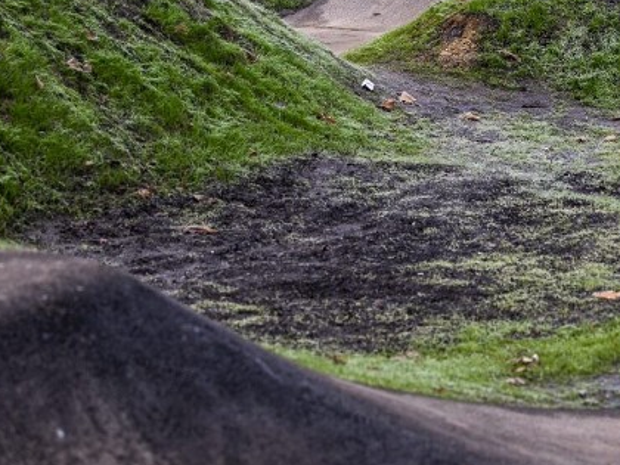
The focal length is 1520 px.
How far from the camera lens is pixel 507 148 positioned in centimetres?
1391

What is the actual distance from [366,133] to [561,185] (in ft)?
6.66

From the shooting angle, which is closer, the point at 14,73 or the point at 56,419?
the point at 56,419

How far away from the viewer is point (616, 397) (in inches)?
337

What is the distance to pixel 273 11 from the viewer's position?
71.2 ft

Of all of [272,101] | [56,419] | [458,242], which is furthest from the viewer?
[272,101]

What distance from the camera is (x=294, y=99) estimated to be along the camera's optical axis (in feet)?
45.7

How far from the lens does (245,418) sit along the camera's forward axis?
5895 mm

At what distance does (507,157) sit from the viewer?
13.6 metres

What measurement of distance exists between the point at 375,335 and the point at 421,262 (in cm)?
149

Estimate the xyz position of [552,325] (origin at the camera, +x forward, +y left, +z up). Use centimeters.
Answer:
(979, -158, -61)

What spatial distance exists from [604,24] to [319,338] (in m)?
8.45

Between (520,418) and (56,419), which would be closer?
(56,419)

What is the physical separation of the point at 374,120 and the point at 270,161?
1812 millimetres

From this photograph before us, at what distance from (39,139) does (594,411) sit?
5251mm

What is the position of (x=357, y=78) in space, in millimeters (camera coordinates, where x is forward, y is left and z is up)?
(15168, -479, 1538)

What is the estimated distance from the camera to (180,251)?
427 inches

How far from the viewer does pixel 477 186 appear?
12598mm

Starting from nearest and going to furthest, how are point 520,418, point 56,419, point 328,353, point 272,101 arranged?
point 56,419, point 520,418, point 328,353, point 272,101

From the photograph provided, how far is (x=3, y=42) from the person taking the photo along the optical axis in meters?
12.2

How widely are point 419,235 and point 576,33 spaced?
240 inches

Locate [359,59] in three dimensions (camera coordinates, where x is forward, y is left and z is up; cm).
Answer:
(1701, -55, 194)

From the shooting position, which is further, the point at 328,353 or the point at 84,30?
the point at 84,30
